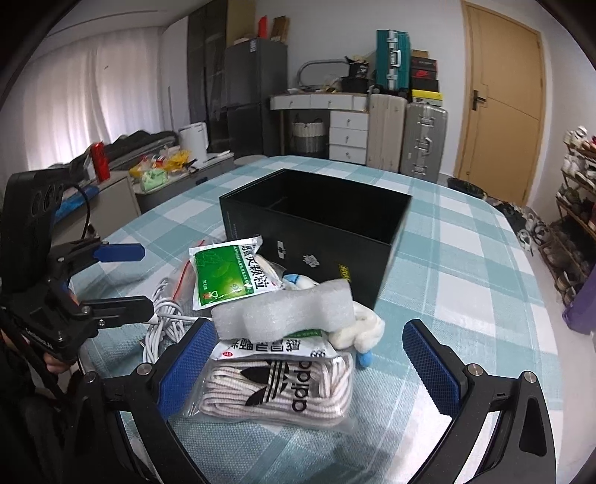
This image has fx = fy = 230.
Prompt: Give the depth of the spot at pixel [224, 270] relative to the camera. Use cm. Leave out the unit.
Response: 17

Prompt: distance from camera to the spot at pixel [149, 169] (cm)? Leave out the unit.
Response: 82

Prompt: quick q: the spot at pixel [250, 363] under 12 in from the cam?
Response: yes

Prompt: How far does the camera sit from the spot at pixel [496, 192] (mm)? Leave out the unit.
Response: 1715

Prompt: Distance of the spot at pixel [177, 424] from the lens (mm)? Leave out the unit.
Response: 108

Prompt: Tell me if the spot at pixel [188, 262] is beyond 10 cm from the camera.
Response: yes

